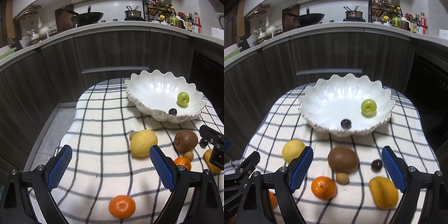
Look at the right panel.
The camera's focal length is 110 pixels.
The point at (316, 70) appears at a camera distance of 85.9 cm.
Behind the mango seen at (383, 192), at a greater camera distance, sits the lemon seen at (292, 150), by 6.7 cm.
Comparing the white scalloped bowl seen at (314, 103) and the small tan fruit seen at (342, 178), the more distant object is the white scalloped bowl.
